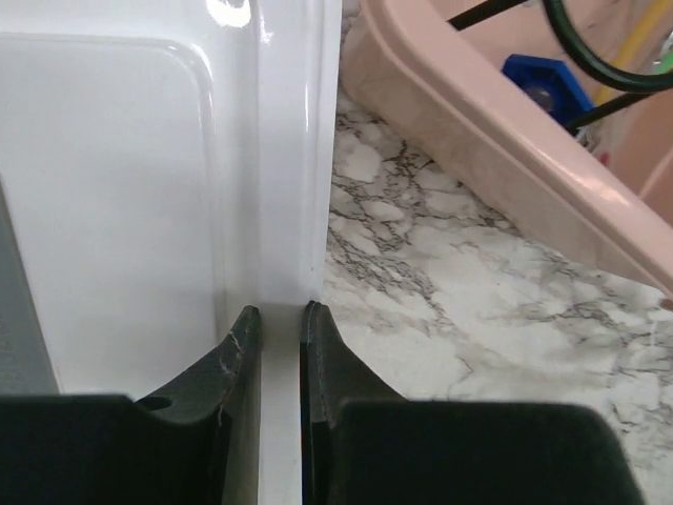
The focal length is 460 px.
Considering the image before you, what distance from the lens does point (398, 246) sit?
0.279 meters

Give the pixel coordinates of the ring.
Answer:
(638, 65)

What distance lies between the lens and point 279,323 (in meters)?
0.148

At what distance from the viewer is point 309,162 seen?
0.131 meters

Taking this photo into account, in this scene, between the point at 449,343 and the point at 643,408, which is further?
the point at 643,408

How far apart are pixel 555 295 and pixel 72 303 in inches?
11.26

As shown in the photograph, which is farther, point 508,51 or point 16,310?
point 508,51

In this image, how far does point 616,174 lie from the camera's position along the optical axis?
0.898 ft

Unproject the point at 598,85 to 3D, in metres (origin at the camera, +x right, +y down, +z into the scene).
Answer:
(0.161, -0.102, 0.288)

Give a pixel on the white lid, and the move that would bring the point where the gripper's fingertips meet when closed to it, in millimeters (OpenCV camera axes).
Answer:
(102,189), offset (-49, -38, -26)

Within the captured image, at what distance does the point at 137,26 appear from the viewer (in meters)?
0.106

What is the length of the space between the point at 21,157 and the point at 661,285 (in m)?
0.193

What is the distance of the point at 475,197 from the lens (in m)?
0.286

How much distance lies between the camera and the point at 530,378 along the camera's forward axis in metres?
0.316

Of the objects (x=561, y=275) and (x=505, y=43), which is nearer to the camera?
(x=505, y=43)

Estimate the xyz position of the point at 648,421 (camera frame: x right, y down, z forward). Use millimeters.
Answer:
(229, 124, 345)

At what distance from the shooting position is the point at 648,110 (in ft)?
0.925

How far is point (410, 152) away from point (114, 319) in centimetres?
19.0

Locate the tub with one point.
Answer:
(491, 148)

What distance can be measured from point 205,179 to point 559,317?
0.273 m
